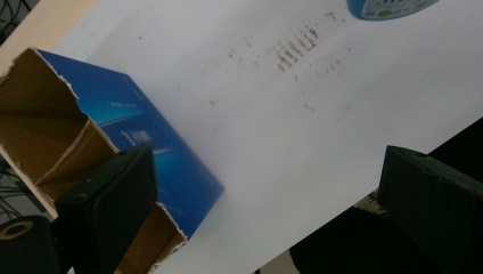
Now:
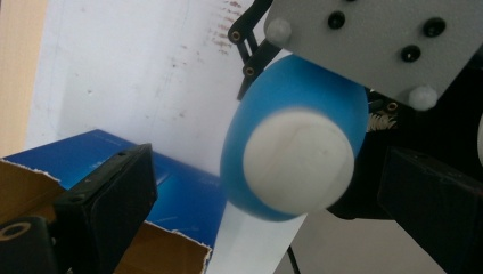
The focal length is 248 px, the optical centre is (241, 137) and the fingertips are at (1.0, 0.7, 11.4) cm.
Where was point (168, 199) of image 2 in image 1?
[165, 171]
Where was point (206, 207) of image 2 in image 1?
[196, 199]
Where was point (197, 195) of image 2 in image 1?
[192, 183]
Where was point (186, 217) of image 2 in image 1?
[175, 198]
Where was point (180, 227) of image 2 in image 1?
[168, 204]
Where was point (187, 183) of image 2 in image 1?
[186, 166]
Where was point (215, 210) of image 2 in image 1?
[203, 206]
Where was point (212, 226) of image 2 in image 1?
[195, 219]
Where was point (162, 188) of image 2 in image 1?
[164, 159]
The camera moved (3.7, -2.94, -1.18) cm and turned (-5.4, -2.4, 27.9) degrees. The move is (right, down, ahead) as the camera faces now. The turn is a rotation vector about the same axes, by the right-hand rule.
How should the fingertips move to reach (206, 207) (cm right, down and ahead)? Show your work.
In image 1: (196, 199)
Lens distortion: small
With the camera's turn undone = (196, 199) rotated by (5.4, 2.4, -27.9) degrees = (235, 186)
Shift in x = 235 - 206 = 29 px
Pixels from centre = 235 - 241 = -6 px
Depth = (focal length * move right - pixels from centre * move ahead) / shift = (248 * 3.7 - (-6) * (-1.18)) / 29 = (917.6 - 7.08) / 29 = 910.52 / 29 = 31.4 cm
Right of the camera = (x - centre x) * depth / focal length = (206 - 241) * 31.4 / 248 = -4.4 cm
Down from the camera = (y - centre y) * depth / focal length = (207 - 137) * 31.4 / 248 = 8.9 cm
Offset = (right, down, depth) - fingertips = (-4.4, 8.9, 31.4) - (1.0, 0.7, 11.4) = (-5.4, 8.2, 20.0) cm
Would the fingertips close on that exact spot? no
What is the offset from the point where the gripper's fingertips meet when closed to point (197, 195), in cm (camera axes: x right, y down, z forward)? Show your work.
In image 1: (192, 183)
Lens distortion: small
With the camera's turn undone = (192, 183) rotated by (5.4, 2.4, -27.9) degrees = (224, 175)
Shift in x = 224 - 197 = 27 px
Pixels from centre = 224 - 241 = -17 px
Depth = (focal length * move right - pixels from centre * move ahead) / shift = (248 * 3.7 - (-17) * (-1.18)) / 27 = (917.6 - 20.06) / 27 = 897.54 / 27 = 33.2 cm
Right of the camera = (x - centre x) * depth / focal length = (197 - 241) * 33.2 / 248 = -5.9 cm
Down from the camera = (y - centre y) * depth / focal length = (195 - 137) * 33.2 / 248 = 7.8 cm
Offset = (right, down, depth) - fingertips = (-5.9, 7.8, 33.2) - (1.0, 0.7, 11.4) = (-6.9, 7.1, 21.8) cm
Would the fingertips close on that exact spot? no
